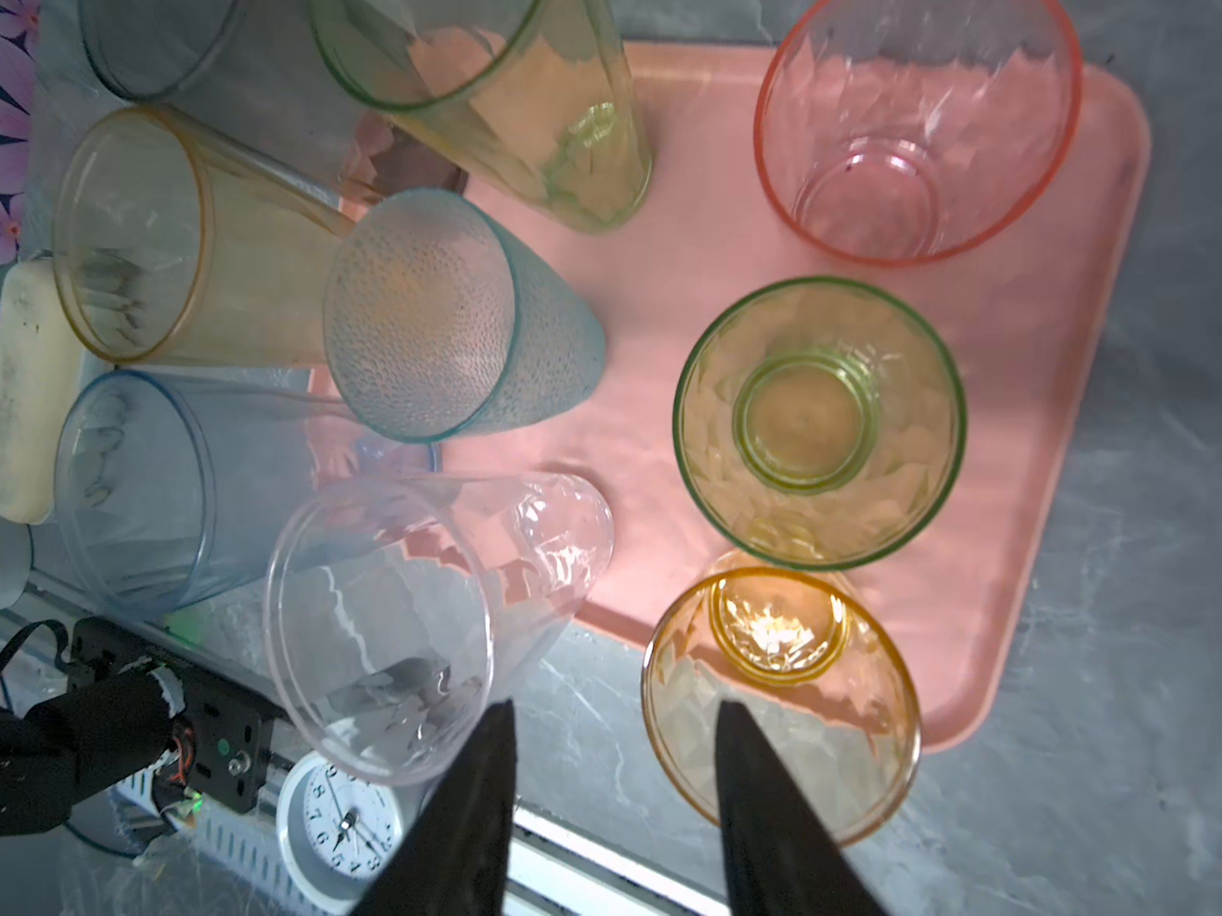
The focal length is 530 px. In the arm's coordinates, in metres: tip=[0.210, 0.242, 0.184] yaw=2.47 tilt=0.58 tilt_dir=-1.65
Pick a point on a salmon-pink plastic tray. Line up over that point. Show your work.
Salmon-pink plastic tray: at (1014, 300)
Going straight down, the gripper lands at: (724, 550)
Error right in the picture: about 0.114 m
Error up in the picture: about 0.102 m
Picture right, in the arm's axes = (cos(yaw), sin(yaw)) = (cos(2.47), sin(2.47)) = (-0.783, 0.622)
Picture up, in the arm's axes = (-sin(yaw), cos(yaw)) = (-0.622, -0.783)
Move = error right * picture right + error up * picture up = 0.114 * (-0.783, 0.622) + 0.102 * (-0.622, -0.783) = (-0.153, -0.009) m
Goal = tip + move = (0.210, 0.242) + (-0.153, -0.009) = (0.057, 0.233) m
Distance to move = sqrt((-0.153)^2 + (-0.009)^2) = 0.153 m
Lined up before the move (within 0.02 m)? 0.153 >= 0.02, so no
